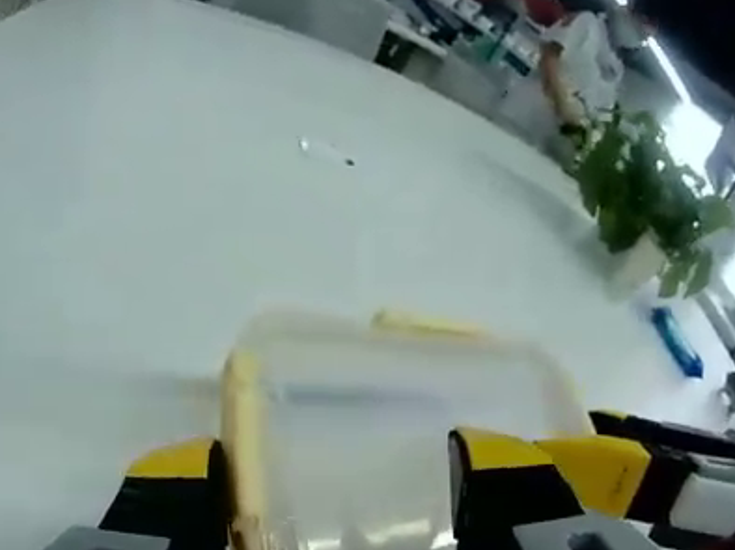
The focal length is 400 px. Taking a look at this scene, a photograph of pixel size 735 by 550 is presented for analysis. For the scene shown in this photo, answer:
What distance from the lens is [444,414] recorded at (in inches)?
8.94

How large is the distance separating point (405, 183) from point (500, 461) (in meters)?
0.39

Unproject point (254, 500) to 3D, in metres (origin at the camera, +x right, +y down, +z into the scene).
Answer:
(-0.028, 0.059, 0.088)

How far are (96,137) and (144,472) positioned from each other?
0.28 meters

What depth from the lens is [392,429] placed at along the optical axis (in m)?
0.20

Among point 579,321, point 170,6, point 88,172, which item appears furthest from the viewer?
point 170,6

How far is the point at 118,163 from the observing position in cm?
23.8

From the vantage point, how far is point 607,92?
50.06 inches

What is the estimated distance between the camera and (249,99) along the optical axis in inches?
16.14

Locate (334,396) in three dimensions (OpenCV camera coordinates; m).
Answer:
(-0.016, 0.063, 0.199)

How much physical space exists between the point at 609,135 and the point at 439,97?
0.52 metres

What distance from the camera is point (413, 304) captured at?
0.978 feet

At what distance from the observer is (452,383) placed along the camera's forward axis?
24.8 centimetres

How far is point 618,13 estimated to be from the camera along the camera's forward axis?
3.577 feet

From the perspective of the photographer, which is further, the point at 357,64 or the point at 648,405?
the point at 357,64

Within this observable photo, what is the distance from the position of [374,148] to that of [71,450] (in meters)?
0.45

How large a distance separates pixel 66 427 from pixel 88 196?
153 millimetres

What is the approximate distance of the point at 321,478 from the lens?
0.543 feet

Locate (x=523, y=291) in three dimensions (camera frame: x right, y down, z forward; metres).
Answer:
(0.171, 0.020, 0.411)

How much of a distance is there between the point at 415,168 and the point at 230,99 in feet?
0.80

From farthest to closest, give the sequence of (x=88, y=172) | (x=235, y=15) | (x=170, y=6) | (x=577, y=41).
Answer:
1. (x=577, y=41)
2. (x=235, y=15)
3. (x=170, y=6)
4. (x=88, y=172)

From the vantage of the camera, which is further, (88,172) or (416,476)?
(88,172)

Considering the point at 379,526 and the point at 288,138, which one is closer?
the point at 379,526
